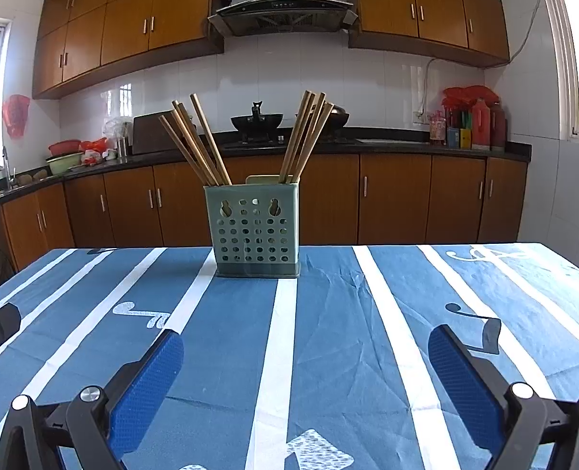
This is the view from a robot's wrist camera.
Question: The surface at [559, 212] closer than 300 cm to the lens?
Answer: yes

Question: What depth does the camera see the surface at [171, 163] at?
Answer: 149.7 cm

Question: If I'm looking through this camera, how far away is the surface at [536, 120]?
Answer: 125.3 cm

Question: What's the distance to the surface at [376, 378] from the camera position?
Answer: 24.1 cm

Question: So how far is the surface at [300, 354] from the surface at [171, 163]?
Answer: 147.4 cm

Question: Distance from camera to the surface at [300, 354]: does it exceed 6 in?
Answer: yes

